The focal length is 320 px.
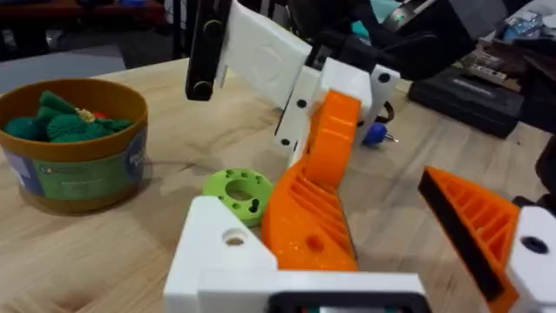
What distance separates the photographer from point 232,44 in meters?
0.225

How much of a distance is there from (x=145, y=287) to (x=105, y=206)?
9.9 cm

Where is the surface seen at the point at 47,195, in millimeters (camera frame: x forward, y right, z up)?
(286, -209, -36)

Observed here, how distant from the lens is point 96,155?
0.887ft

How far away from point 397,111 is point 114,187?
0.572 meters

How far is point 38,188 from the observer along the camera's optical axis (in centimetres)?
28.1

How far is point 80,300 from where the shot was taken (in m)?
0.253

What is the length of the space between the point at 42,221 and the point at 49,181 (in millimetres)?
55

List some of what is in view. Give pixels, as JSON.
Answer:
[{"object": "green ring", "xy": [238, 191]}]

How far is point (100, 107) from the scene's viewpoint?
0.349 meters

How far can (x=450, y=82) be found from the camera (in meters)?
0.750

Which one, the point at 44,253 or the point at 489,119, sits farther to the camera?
the point at 489,119

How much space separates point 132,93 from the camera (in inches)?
13.08

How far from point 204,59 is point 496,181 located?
53.0 centimetres

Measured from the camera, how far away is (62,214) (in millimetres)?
308

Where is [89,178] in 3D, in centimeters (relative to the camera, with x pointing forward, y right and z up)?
(28.1, -16.8, -1.9)

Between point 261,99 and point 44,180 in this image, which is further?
point 261,99

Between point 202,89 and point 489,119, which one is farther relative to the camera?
point 489,119
